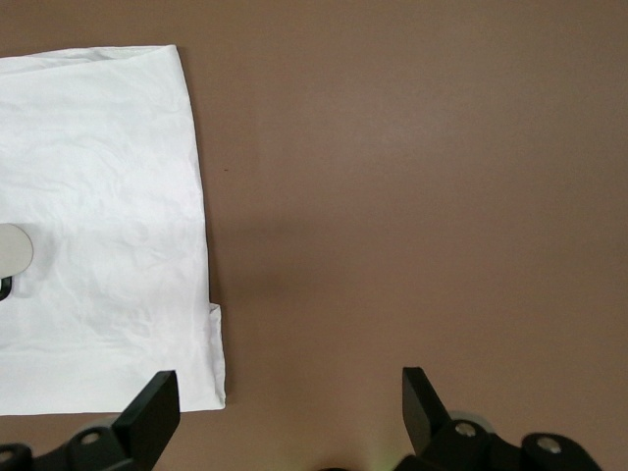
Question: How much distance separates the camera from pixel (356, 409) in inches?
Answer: The camera is 26.4 inches from pixel (356, 409).

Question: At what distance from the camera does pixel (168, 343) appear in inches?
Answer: That's 25.0 inches.

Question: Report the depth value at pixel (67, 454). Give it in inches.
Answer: Its depth is about 3.9 inches.

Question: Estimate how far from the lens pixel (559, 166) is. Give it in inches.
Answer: Depth: 23.1 inches.

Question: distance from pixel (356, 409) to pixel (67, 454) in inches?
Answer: roughly 25.1 inches

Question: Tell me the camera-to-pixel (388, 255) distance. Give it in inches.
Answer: Depth: 24.4 inches.

